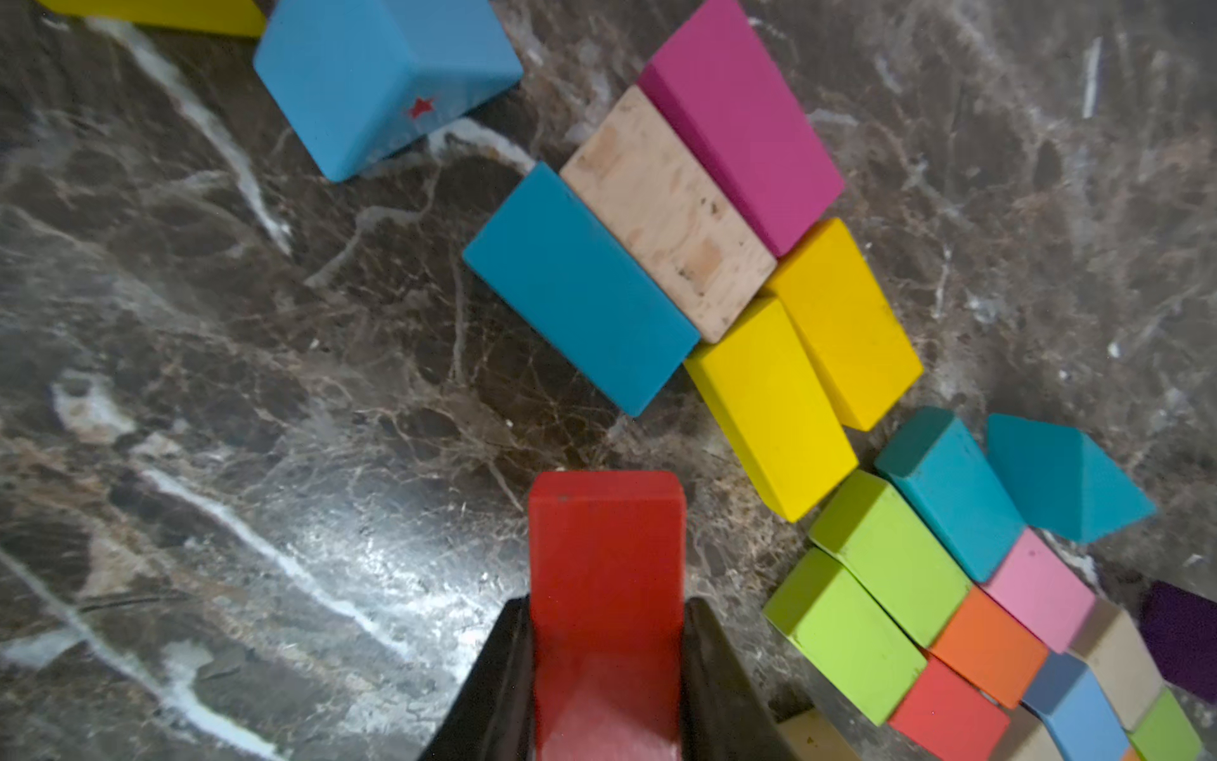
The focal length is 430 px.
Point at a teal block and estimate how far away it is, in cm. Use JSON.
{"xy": [932, 461], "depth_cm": 14.6}
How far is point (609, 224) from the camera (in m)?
0.108
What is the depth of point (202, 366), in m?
0.102
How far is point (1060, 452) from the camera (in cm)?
14.9
